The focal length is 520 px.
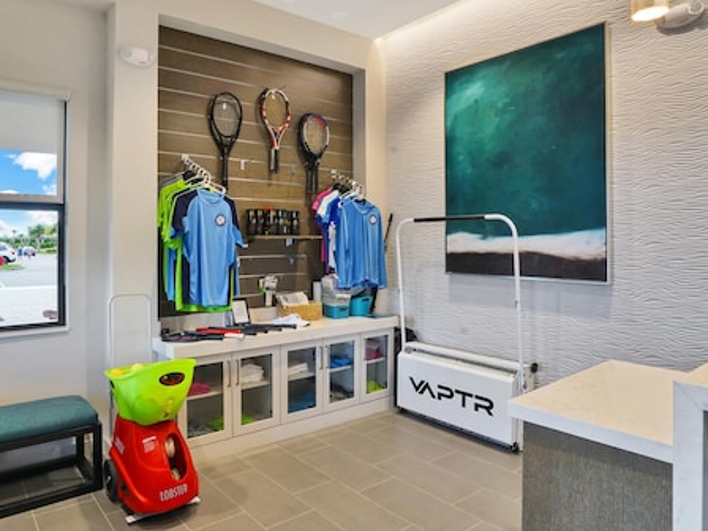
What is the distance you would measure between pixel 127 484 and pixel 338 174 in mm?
3203

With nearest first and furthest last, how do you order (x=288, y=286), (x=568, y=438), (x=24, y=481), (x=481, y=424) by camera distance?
1. (x=568, y=438)
2. (x=24, y=481)
3. (x=481, y=424)
4. (x=288, y=286)

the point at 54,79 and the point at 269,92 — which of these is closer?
the point at 54,79

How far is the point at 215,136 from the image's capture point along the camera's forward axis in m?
4.03

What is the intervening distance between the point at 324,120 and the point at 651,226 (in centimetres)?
274

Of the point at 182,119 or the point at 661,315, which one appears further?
the point at 182,119

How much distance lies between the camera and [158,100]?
148 inches

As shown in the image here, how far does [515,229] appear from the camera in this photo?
12.5 feet

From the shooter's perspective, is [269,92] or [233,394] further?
[269,92]

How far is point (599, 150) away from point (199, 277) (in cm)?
277

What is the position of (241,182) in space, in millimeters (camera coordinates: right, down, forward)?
(-939, -683, 4207)

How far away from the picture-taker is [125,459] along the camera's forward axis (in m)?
2.71

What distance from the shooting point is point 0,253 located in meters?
3.21

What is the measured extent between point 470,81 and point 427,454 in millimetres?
2878

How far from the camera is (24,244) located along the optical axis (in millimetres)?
3301

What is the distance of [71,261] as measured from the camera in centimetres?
343

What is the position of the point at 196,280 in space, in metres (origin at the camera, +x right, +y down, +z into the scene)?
(-1.09, 0.10, 3.49)

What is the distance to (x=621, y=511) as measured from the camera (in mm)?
1487

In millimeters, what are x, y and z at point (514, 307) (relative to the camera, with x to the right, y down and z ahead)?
(1203, 320, 4022)

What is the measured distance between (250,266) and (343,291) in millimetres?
857

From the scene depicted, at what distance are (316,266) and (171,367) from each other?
2150 mm

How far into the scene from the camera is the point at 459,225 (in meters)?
4.30

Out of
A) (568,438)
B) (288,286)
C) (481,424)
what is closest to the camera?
(568,438)
